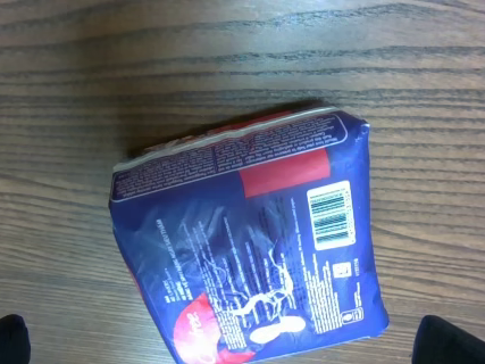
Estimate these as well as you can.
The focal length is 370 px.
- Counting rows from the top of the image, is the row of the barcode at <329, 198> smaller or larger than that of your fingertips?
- smaller
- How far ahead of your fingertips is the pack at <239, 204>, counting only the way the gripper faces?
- roughly 7.3 centimeters
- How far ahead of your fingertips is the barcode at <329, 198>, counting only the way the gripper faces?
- roughly 7.4 centimeters
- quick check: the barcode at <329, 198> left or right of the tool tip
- right
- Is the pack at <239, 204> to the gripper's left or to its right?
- right
